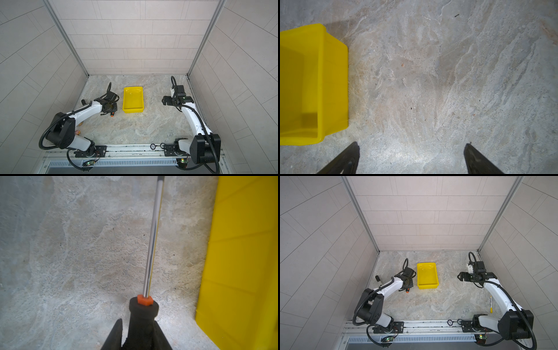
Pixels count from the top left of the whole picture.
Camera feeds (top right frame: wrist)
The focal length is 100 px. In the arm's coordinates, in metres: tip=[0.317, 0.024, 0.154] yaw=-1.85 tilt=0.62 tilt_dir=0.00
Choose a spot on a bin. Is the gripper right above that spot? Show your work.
Bin: at (334, 84)
Spot straight below the gripper: (425, 122)
Offset right in the picture ≈ -0.214 m
Offset up in the picture ≈ 0.084 m
Picture right, in the arm's axes = (cos(yaw), sin(yaw)) = (cos(-1.85), sin(-1.85)) = (-0.276, -0.961)
Picture up, in the arm's axes = (-sin(yaw), cos(yaw)) = (0.961, -0.276)
Move = offset right * picture right + offset up * picture up = -0.214 * (-0.276, -0.961) + 0.084 * (0.961, -0.276) = (0.140, 0.182) m
New position = tip + move = (0.317, 0.024) + (0.140, 0.182) = (0.457, 0.206) m
Distance to move = sqrt(0.140^2 + 0.182^2) = 0.230 m
Lined up (within 0.02 m)? 0.230 >= 0.02, so no
